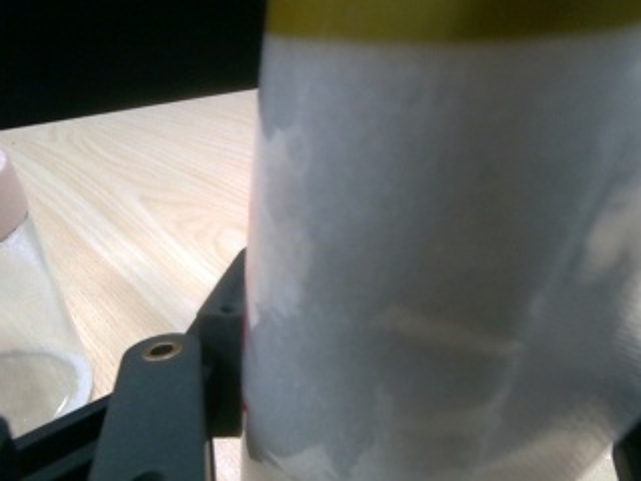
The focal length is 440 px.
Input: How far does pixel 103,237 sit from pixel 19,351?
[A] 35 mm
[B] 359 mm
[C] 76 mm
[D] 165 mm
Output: [D]
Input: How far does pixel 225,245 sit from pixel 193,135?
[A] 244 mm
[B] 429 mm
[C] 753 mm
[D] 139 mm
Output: [A]
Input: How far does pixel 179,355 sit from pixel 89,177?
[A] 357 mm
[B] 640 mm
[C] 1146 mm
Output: [A]
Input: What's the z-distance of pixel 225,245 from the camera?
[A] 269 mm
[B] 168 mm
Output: [A]
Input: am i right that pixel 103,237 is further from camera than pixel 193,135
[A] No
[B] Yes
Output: [A]
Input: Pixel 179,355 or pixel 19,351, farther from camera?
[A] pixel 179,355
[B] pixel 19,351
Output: [B]
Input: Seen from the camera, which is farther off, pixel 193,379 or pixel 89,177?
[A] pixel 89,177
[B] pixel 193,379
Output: [A]
